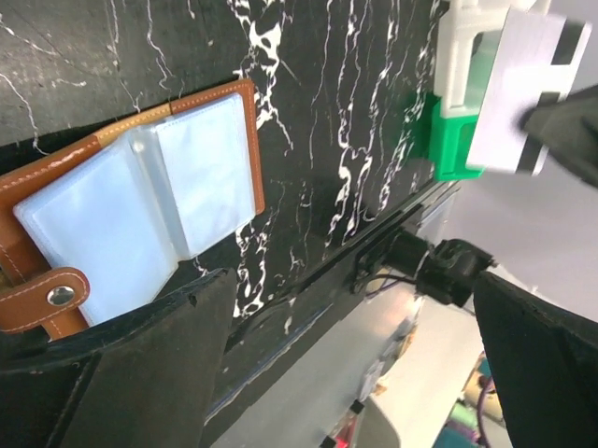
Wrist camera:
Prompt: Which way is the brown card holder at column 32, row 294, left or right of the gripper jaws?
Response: Left.

